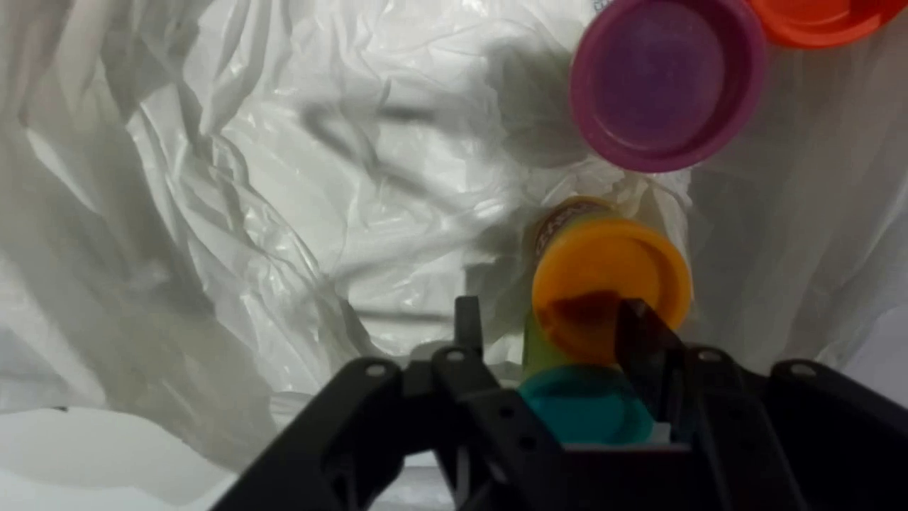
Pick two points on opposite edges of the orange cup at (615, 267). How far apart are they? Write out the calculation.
True size ~ 4.8 cm
Opposite edges: (533, 314), (666, 238)
Size in pixels = sqrt((666 - 533)**2 + (314 - 238)**2) = 153 px
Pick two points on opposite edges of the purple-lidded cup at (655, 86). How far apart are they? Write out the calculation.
True size ~ 5.1 cm
Opposite edges: (569, 86), (761, 86)
Size in pixels = 761 - 569 = 192 px
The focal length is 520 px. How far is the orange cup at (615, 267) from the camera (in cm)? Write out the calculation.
Depth = focal length * true size / size in pixels = 520 * 4.8 / 153 = 16.3 cm
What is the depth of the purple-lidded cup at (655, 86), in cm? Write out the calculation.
Depth = focal length * true size / size in pixels = 520 * 5.1 / 192 = 13.8 cm
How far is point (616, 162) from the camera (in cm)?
15.0
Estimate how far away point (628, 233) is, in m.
0.16
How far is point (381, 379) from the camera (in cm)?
11.3
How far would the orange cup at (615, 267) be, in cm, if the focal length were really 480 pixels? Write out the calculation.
Depth = focal length * true size / size in pixels = 480 * 4.8 / 153 = 15.1 cm
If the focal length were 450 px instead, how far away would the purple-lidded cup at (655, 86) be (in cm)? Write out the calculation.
Depth = focal length * true size / size in pixels = 450 * 5.1 / 192 = 12.0 cm
